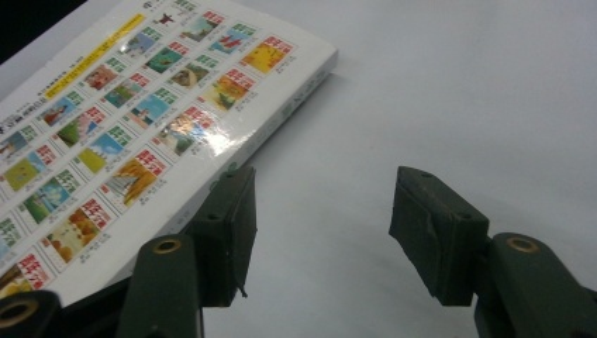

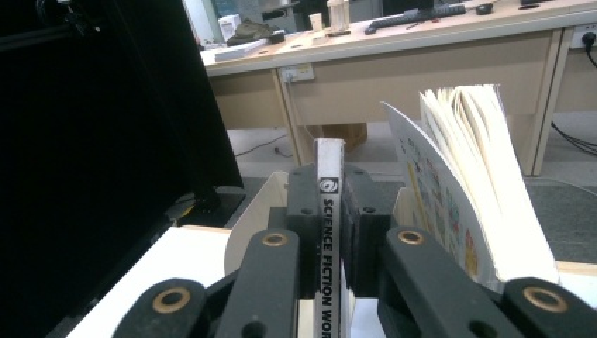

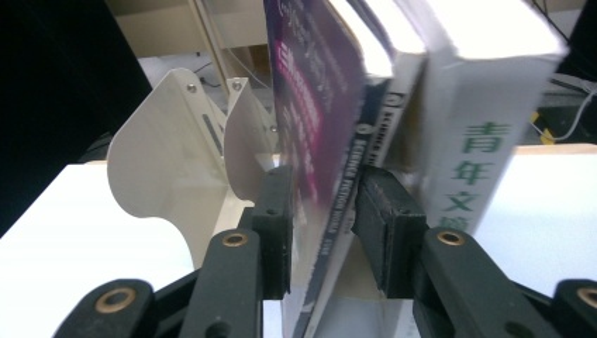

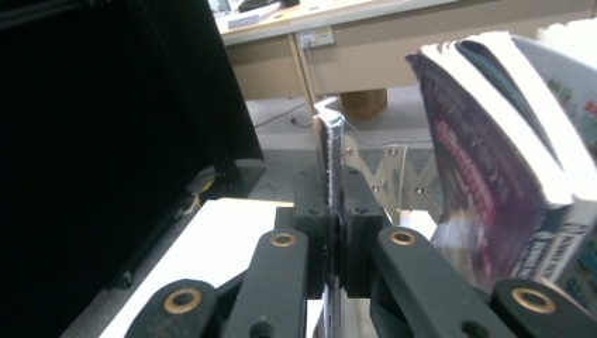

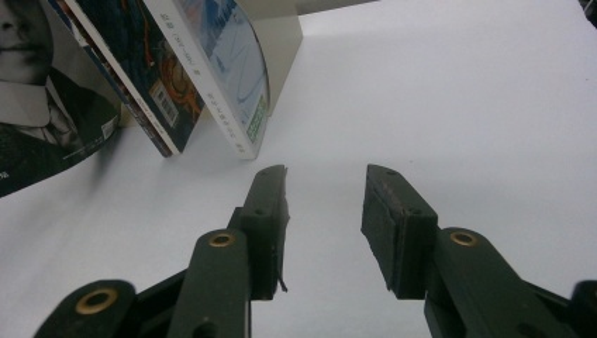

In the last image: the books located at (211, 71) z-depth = 19.3 cm
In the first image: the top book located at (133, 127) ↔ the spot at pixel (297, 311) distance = 14.4 cm
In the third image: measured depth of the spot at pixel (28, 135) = 120.8 cm
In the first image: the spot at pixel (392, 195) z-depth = 15.4 cm
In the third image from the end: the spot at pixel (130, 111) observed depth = 146.3 cm
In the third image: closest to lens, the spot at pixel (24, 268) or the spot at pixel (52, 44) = The spot at pixel (24, 268)
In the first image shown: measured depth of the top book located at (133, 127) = 18.7 cm
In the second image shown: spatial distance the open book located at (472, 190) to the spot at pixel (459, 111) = 8.6 cm
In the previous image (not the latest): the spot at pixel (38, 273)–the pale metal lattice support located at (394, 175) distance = 122.4 cm
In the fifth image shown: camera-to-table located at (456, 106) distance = 23.6 cm
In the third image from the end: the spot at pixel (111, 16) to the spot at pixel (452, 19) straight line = 141.3 cm
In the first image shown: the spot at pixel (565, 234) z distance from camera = 12.4 cm
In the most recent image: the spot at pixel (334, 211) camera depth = 20.8 cm
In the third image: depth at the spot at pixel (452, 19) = 6.6 cm
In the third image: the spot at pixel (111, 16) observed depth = 114.3 cm
